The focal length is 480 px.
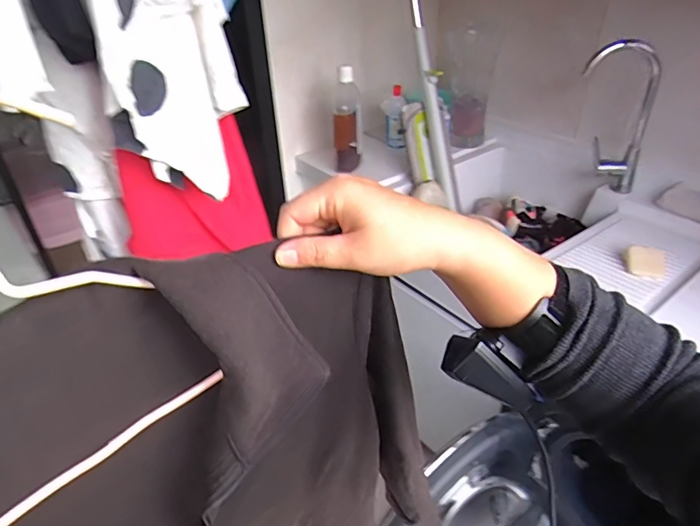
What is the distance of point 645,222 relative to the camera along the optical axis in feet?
3.94

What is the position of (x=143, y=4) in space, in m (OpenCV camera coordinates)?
(-0.254, -0.318, 0.593)

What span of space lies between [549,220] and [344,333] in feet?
3.56

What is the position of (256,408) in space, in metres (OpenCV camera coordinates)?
(-0.059, 0.092, 0.304)

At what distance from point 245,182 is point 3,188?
734 millimetres

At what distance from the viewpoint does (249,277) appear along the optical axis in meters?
0.30

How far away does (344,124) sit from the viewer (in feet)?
4.19

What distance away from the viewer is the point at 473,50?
132.1 cm

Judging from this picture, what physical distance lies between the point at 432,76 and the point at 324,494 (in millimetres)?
1049

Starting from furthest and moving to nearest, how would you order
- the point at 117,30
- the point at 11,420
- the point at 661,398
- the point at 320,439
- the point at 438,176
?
the point at 438,176 > the point at 117,30 > the point at 320,439 > the point at 661,398 > the point at 11,420

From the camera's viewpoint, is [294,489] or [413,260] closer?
[413,260]

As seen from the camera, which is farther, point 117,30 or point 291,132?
point 291,132

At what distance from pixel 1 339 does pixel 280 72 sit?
4.060 ft

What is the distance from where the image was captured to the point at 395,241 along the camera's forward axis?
0.31 metres

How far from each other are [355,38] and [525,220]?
715 millimetres

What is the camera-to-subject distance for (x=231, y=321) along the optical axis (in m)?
0.28

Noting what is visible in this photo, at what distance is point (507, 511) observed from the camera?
914 mm

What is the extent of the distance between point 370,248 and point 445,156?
1039mm

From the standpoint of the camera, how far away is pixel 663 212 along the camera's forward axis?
1179 mm

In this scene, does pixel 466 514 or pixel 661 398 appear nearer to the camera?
pixel 661 398

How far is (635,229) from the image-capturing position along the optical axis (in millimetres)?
1228

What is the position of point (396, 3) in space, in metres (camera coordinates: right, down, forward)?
(0.131, -0.731, 1.358)

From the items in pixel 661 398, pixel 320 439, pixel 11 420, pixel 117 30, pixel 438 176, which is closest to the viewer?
pixel 11 420
